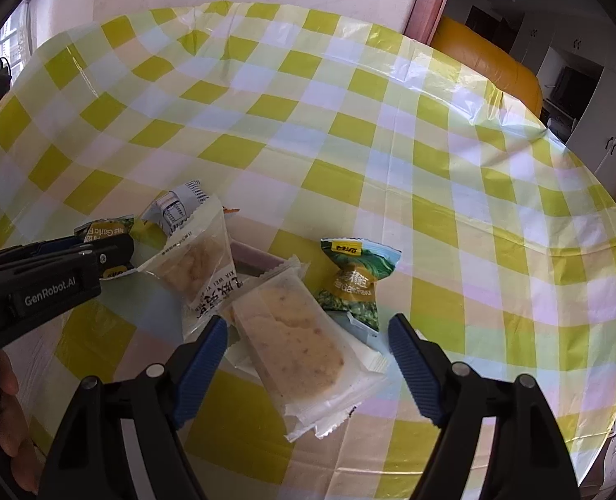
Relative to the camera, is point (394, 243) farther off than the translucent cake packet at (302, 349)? yes
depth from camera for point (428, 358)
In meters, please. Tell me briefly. The camera's distance to point (428, 358) comes out to 0.077 m.
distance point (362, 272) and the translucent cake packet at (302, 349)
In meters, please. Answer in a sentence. The direct distance between point (362, 272) and the translucent cake packet at (302, 349) works out to 0.063 m.
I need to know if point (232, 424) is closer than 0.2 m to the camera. yes
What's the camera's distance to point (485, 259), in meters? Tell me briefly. The range from the camera to point (485, 259) is 0.224 m.
